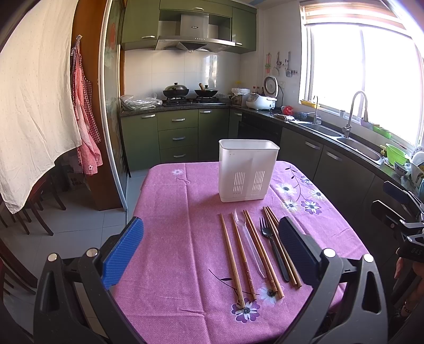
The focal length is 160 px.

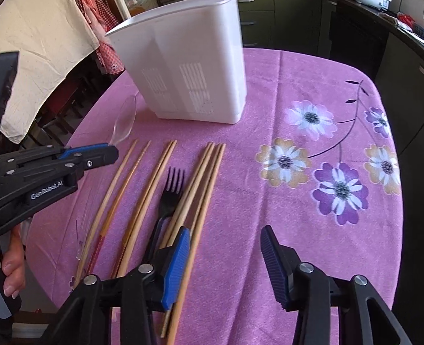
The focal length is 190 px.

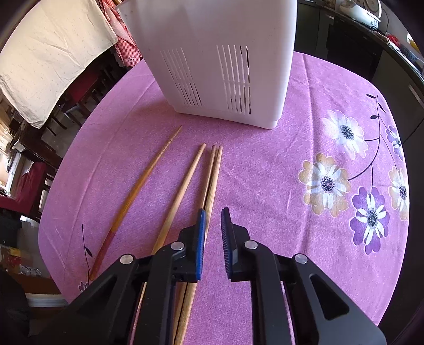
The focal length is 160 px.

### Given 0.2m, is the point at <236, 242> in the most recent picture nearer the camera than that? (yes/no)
Yes.

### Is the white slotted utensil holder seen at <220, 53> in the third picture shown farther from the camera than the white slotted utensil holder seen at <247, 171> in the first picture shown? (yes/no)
No.

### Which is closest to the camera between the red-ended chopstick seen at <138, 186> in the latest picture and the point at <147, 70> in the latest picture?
The red-ended chopstick seen at <138, 186> in the latest picture.

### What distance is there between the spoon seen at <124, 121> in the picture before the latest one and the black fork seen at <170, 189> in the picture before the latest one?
0.2m.

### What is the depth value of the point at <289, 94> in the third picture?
0.2m.

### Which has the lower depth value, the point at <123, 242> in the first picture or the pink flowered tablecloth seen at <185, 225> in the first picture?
The point at <123, 242> in the first picture.

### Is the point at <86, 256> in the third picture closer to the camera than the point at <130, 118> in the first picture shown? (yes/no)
Yes.

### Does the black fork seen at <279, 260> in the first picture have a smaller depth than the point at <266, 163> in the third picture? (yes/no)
No.

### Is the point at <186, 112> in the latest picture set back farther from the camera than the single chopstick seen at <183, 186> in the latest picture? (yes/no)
Yes.

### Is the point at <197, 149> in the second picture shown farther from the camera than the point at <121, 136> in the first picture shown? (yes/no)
No.

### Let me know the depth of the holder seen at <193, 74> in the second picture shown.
0.2m.

